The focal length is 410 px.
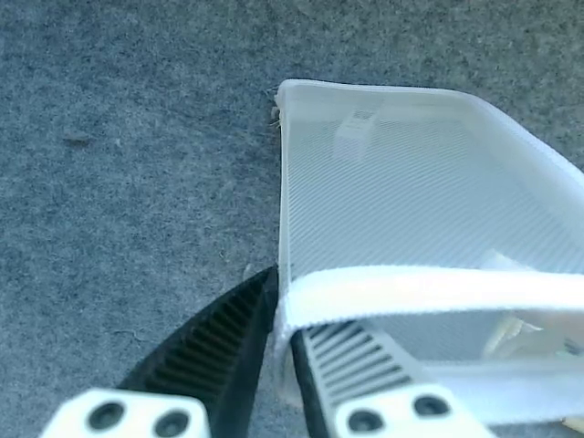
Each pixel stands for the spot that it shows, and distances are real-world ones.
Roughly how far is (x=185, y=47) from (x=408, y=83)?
0.499 ft

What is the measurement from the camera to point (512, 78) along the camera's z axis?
10.91 inches

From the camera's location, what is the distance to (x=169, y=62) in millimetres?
281

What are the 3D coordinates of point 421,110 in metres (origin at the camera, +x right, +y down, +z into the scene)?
(0.084, -0.069, 0.265)

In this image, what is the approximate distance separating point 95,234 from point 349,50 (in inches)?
8.43

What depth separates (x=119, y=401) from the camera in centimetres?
7.6

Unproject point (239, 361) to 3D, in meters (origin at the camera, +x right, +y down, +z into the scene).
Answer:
(-0.012, 0.033, 0.096)

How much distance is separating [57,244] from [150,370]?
23.7 cm

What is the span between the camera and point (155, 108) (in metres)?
0.282

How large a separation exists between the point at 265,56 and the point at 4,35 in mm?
181

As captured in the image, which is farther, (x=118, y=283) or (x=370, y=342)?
(x=118, y=283)

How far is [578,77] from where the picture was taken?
276 millimetres

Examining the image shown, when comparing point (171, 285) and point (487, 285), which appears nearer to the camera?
point (487, 285)

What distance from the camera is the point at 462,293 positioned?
0.349 feet

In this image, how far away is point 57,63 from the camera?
0.282 m

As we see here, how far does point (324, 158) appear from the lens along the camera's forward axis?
0.236 metres

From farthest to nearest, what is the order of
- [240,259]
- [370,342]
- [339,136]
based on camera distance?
[240,259] > [339,136] > [370,342]

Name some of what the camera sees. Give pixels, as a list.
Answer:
- pouch (392, 182)
